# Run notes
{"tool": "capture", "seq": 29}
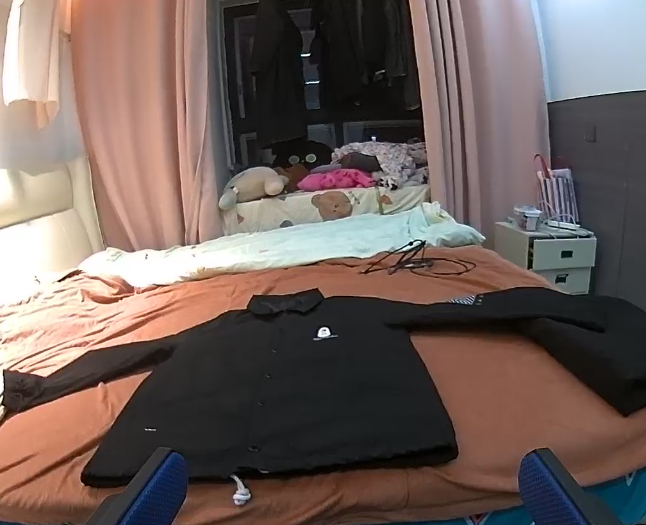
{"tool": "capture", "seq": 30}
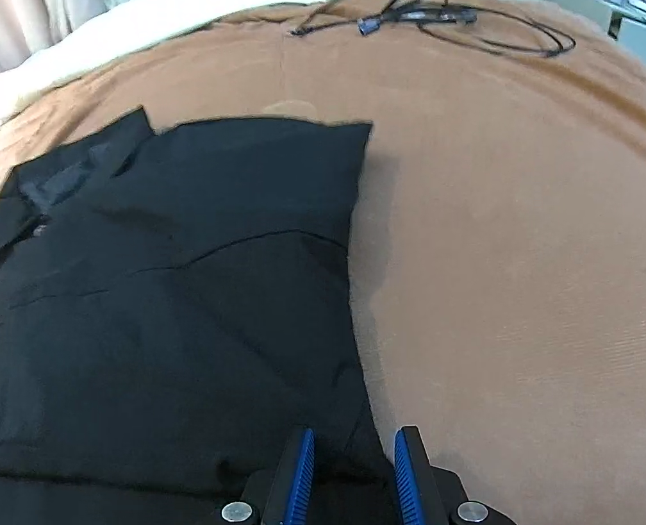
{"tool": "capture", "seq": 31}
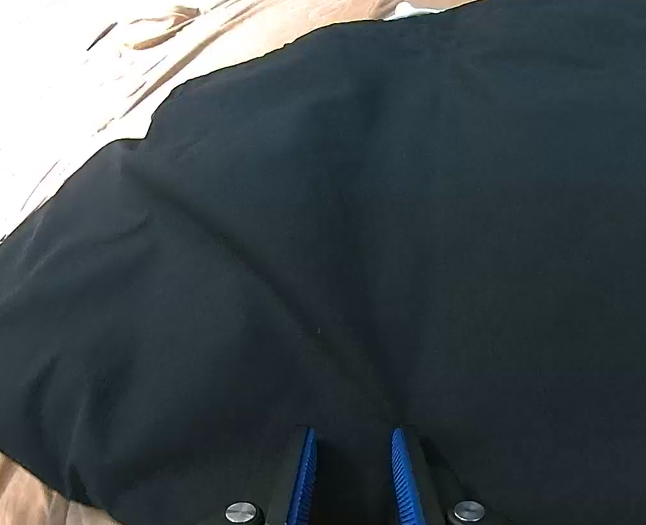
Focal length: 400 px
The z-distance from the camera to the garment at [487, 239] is 14 cm.
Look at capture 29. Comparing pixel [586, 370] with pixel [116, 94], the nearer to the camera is pixel [586, 370].
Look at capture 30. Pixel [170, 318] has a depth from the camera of 16 cm.
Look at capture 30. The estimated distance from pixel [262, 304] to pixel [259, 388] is 4 cm.
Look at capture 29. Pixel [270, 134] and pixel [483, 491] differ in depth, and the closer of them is pixel [483, 491].
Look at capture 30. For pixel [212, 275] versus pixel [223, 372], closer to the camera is pixel [223, 372].
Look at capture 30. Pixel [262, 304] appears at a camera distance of 16 cm.
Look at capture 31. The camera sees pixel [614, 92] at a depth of 16 cm.
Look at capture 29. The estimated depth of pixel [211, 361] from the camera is 64 cm.
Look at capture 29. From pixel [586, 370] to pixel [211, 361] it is 60 cm.
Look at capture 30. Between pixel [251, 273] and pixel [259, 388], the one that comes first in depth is pixel [259, 388].
